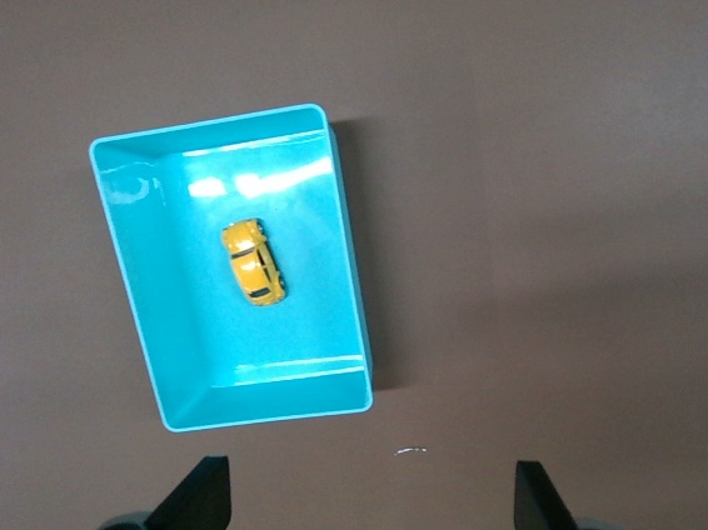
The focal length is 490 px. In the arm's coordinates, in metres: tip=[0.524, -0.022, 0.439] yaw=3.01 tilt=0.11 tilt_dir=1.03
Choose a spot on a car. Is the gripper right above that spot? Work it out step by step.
Car: pixel (253, 261)
Where the gripper would land: (411, 287)
Gap right in the image ~ -0.182 m
Gap up in the image ~ 0.039 m
Image right, in the arm's axes = (cos(yaw), sin(yaw)) = (cos(3.01), sin(3.01)) = (-0.991, 0.131)
Image up, in the arm's axes = (-sin(yaw), cos(yaw)) = (-0.131, -0.991)
Move = gap right * image right + gap up * image up = -0.182 * (-0.991, 0.131) + 0.039 * (-0.131, -0.991) = (0.175, -0.062) m
Goal = tip + move = (0.524, -0.022) + (0.175, -0.062) = (0.699, -0.084) m
Distance to move = sqrt(0.175**2 + (-0.062)**2) = 0.186 m
Lined up (within 0.02 m)? 0.186 >= 0.02, so no
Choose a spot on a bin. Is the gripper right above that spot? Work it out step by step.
Bin: pixel (353, 268)
Where the gripper would land: (411, 287)
Gap right in the image ~ -0.065 m
Gap up in the image ~ 0.031 m
Image right, in the arm's axes = (cos(yaw), sin(yaw)) = (cos(3.01), sin(3.01)) = (-0.991, 0.131)
Image up, in the arm's axes = (-sin(yaw), cos(yaw)) = (-0.131, -0.991)
Move = gap right * image right + gap up * image up = -0.065 * (-0.991, 0.131) + 0.031 * (-0.131, -0.991) = (0.060, -0.039) m
Goal = tip + move = (0.524, -0.022) + (0.060, -0.039) = (0.584, -0.061) m
Distance to move = sqrt(0.060**2 + (-0.039)**2) = 0.072 m
Lined up (within 0.02 m)? 0.072 >= 0.02, so no
